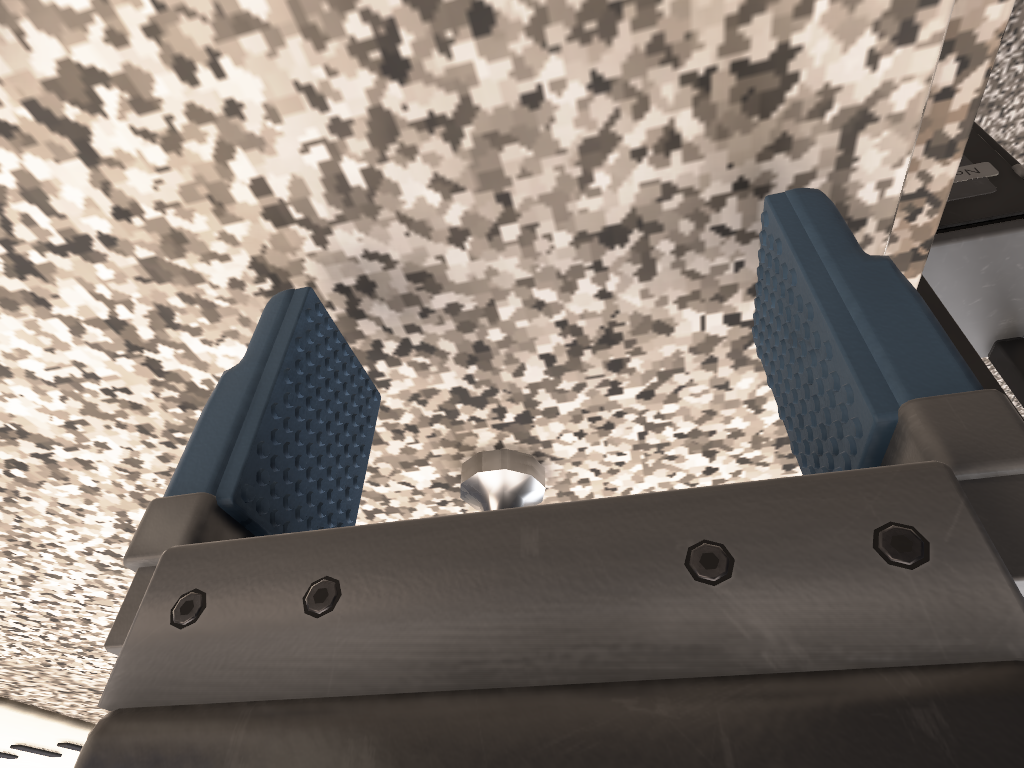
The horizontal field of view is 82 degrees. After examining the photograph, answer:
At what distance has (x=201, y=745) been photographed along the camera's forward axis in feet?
0.196

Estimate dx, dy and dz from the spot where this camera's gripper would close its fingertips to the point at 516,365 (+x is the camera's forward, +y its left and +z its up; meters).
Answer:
(0.036, 0.005, -0.011)

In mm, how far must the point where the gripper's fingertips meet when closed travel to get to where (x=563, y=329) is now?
26

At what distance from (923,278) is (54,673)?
0.724 metres

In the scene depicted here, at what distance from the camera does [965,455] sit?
0.066 m

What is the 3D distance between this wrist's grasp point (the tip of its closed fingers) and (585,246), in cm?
2.0

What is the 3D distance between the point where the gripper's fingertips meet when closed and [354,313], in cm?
5.1

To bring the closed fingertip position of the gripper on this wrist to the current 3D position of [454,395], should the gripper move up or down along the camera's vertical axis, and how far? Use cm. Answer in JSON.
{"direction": "down", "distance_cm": 1.9}

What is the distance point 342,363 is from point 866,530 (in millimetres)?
107

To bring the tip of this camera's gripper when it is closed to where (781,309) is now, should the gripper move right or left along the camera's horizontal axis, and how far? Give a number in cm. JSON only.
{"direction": "right", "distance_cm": 4.2}

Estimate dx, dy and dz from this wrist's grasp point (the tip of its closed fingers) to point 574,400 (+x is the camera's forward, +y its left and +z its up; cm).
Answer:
(4.7, -1.2, -2.1)

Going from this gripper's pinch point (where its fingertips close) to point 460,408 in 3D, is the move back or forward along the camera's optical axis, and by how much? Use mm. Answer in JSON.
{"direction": "forward", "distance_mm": 50}

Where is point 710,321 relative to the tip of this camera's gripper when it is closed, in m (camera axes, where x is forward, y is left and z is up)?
(0.022, -0.045, 0.000)

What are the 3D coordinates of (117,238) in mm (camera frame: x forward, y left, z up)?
(135, 90, 33)

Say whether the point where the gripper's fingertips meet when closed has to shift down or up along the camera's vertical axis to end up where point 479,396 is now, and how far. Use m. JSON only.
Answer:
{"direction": "down", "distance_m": 0.020}

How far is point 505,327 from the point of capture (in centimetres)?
15.5

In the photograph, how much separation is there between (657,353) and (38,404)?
0.186 metres

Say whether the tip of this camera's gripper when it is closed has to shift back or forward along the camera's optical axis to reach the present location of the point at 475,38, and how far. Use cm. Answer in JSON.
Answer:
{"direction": "back", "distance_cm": 2.7}

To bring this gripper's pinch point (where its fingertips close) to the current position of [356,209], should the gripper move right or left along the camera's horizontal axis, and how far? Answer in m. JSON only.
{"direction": "left", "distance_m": 0.040}

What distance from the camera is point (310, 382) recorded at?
11.8 cm
